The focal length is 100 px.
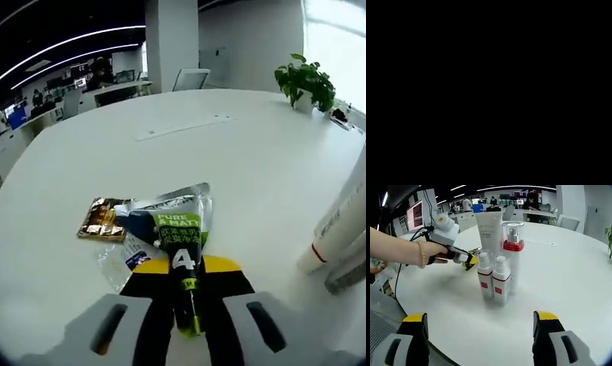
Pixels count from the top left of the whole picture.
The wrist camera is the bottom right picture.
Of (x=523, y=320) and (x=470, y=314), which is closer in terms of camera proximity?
(x=523, y=320)

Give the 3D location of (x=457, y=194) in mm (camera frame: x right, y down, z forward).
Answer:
(-1675, -4351, 3851)

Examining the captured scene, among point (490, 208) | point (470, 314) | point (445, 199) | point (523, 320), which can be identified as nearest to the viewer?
point (523, 320)

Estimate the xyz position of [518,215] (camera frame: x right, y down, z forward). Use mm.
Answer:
(669, -1341, 1938)

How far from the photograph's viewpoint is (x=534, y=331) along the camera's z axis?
0.277ft

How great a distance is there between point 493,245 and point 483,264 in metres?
0.048

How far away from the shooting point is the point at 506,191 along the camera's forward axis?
12.883 feet

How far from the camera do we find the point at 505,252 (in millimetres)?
192

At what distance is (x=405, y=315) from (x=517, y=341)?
1.012 feet

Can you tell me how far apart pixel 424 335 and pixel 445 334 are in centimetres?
14.0

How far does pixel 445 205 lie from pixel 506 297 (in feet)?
19.414

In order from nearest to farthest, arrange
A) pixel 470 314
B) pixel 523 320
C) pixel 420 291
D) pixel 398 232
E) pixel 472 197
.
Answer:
pixel 523 320 < pixel 470 314 < pixel 420 291 < pixel 398 232 < pixel 472 197

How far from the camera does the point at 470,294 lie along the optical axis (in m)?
0.265

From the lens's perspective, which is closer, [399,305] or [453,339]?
[453,339]

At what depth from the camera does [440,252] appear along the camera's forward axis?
25.8cm

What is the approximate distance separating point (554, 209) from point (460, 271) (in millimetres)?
4723

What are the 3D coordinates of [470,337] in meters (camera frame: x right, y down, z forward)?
(-0.037, 0.127, 0.174)

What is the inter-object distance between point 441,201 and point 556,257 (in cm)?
591.0

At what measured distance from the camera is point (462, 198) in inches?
161.35

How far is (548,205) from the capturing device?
255.8 cm

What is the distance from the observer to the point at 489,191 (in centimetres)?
409.1

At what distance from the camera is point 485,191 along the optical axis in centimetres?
408.1

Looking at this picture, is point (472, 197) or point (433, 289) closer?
point (433, 289)
